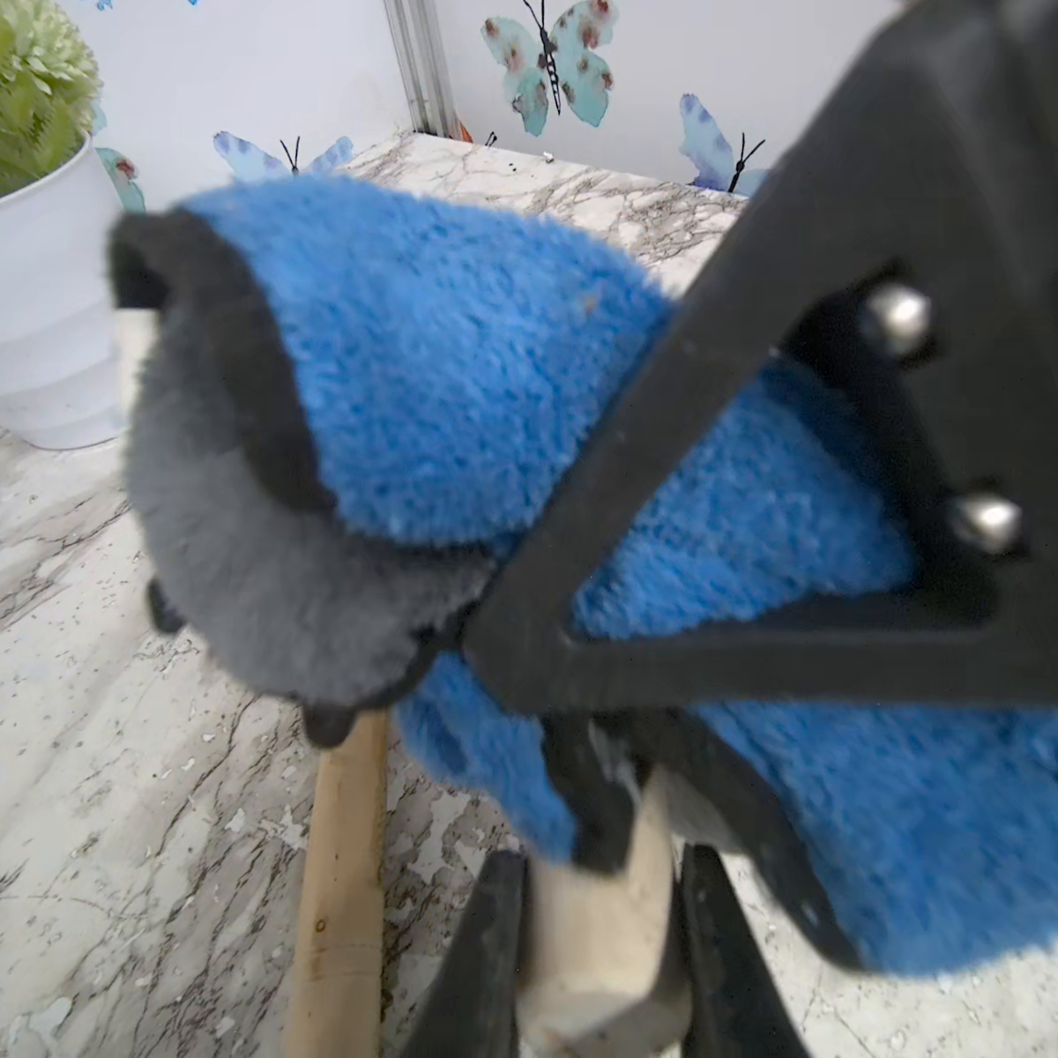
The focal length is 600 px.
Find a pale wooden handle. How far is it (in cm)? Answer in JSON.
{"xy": [339, 927], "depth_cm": 16.5}
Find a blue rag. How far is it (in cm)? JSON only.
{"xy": [468, 324], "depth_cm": 6.3}
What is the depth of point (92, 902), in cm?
19.0
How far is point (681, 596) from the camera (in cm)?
6.9
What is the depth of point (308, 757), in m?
0.215
